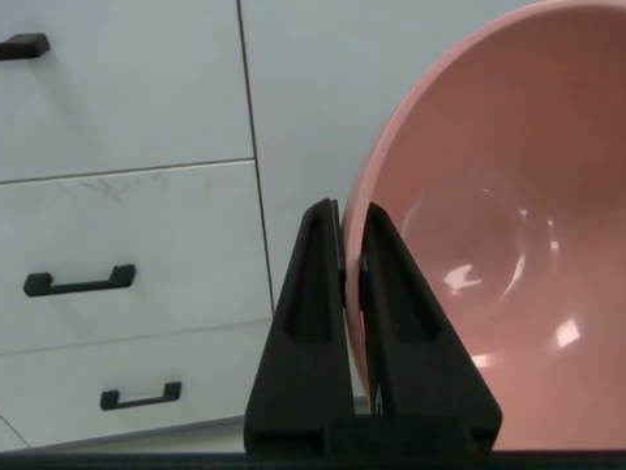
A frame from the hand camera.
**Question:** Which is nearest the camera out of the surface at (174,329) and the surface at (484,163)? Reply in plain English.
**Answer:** Looks like the surface at (484,163).

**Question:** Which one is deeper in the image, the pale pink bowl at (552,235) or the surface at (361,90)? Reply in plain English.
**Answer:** My answer is the surface at (361,90).

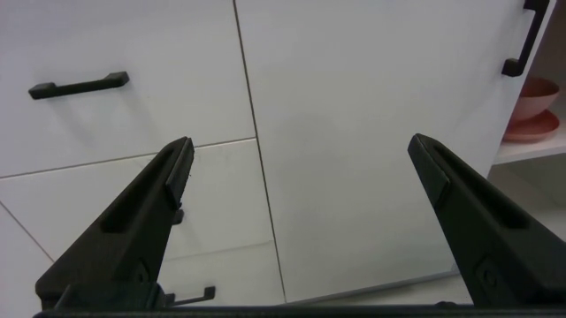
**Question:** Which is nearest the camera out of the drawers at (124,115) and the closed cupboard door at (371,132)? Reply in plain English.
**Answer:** Looks like the drawers.

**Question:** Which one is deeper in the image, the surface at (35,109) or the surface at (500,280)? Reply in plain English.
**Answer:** My answer is the surface at (35,109).

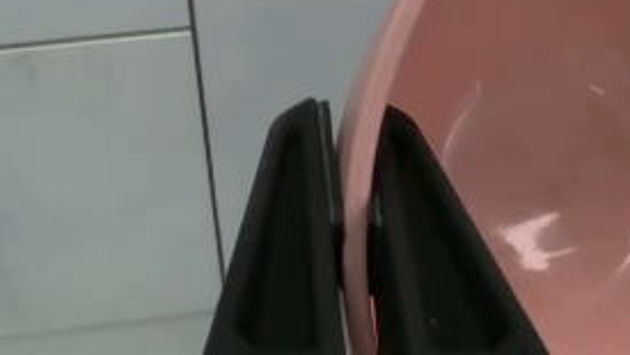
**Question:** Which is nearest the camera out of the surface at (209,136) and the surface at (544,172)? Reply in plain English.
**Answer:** Looks like the surface at (544,172).

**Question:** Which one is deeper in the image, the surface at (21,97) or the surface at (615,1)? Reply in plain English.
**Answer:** My answer is the surface at (21,97).

